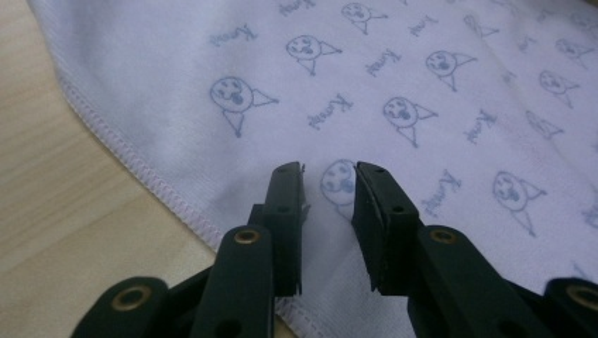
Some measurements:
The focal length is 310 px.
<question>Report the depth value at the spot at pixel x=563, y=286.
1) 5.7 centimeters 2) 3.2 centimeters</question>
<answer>1)</answer>
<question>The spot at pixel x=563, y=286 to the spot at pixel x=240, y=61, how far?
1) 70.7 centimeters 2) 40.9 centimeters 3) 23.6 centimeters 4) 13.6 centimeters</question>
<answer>4)</answer>
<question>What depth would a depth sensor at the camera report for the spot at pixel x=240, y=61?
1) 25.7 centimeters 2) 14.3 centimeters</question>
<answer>2)</answer>
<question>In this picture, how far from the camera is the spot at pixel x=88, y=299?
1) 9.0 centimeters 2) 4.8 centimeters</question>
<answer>1)</answer>
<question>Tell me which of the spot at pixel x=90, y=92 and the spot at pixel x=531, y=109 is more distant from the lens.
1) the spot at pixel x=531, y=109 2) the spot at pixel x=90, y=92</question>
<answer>1)</answer>
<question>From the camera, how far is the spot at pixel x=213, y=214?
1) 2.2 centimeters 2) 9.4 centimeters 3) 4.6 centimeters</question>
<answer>2)</answer>
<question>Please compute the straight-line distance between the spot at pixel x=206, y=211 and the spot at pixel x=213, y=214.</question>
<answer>0.2 centimeters</answer>
